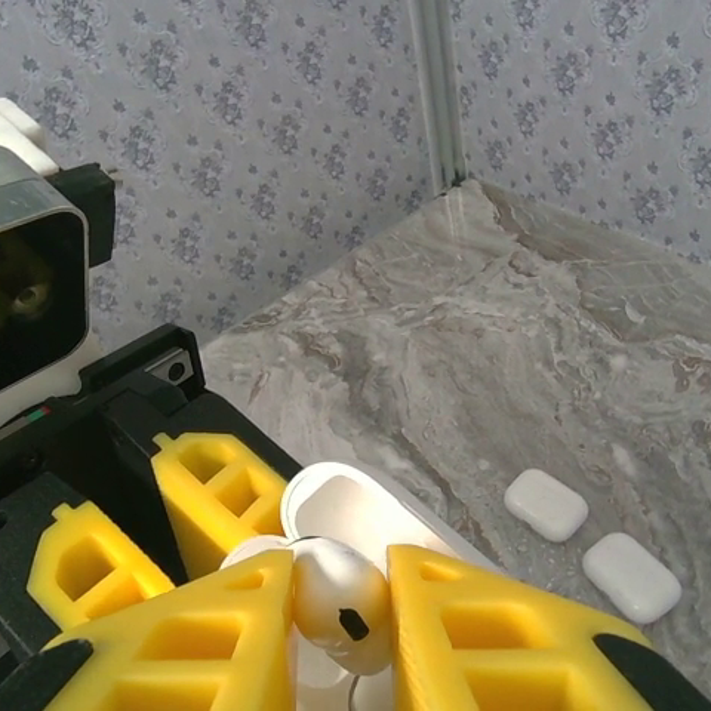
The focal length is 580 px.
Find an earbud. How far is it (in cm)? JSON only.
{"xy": [341, 591], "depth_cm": 8.6}
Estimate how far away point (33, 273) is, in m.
0.106
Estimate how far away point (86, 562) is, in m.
0.113
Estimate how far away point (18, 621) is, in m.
0.101
